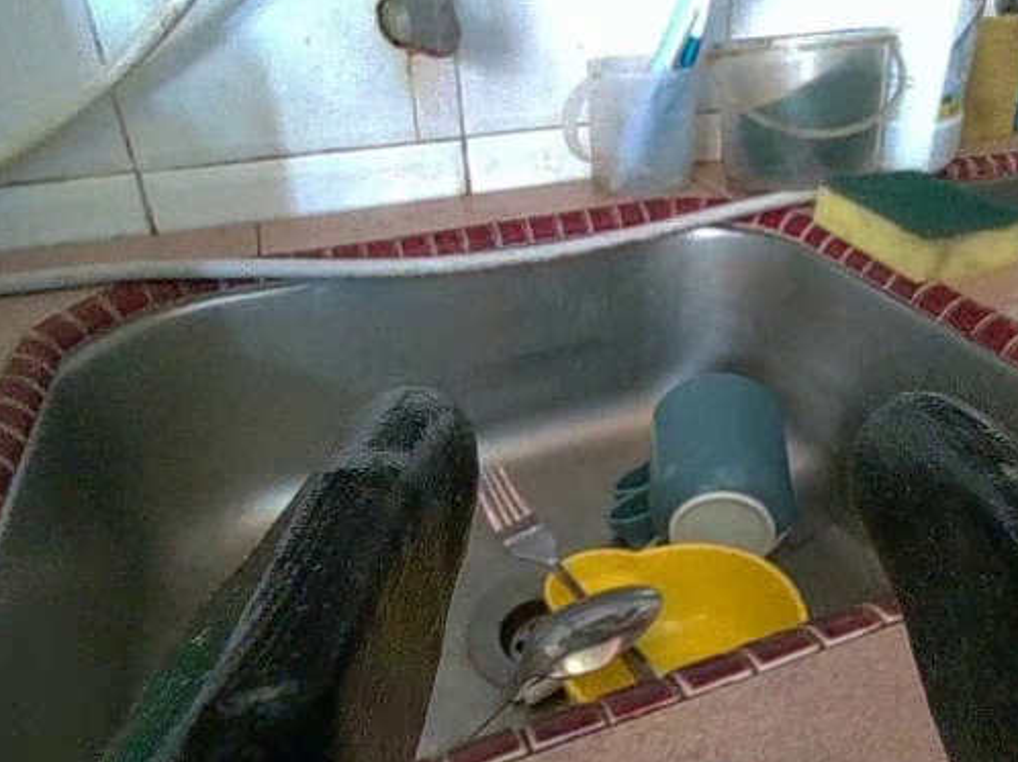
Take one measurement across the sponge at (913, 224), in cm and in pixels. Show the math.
Physical size ≈ 10.7 cm
Edges: (823, 189), (1013, 263)
Size in the image = √((1013 − 823)² + (263 − 189)²) = 204 px
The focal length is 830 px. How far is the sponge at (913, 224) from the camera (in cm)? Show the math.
Depth = focal length × physical size / size in the image = 830 × 10.7 / 204 = 43.5 cm
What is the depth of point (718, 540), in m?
0.418
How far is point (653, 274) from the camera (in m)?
0.511
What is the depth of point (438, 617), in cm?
8.7
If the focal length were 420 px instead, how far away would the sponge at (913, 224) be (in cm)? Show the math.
Depth = focal length × physical size / size in the image = 420 × 10.7 / 204 = 22.0 cm
